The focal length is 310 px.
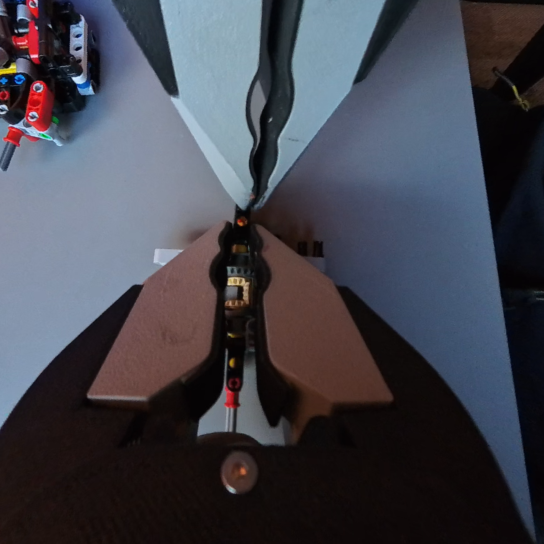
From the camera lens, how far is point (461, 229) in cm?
19.2

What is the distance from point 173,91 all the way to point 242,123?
2.4cm

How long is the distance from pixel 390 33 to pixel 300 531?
117mm

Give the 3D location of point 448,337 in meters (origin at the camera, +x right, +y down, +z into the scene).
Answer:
(0.096, 0.035, 0.184)

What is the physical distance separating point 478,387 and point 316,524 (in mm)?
173

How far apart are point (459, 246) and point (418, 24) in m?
0.15

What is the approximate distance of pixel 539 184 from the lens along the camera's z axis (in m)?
0.23

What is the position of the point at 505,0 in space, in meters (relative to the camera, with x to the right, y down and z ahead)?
(0.191, -0.226, 0.265)

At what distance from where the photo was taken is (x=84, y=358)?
0.07 m

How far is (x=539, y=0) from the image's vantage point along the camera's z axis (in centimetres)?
26.6

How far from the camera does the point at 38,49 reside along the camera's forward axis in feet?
0.44

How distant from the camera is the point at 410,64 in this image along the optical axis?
0.20 meters

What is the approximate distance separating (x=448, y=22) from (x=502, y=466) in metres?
0.27

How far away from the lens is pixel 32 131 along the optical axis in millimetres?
147

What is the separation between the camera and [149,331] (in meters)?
0.08

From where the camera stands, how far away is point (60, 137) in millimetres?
156

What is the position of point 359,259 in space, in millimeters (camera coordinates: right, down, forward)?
(48, -8, 182)

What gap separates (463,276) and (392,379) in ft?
0.47
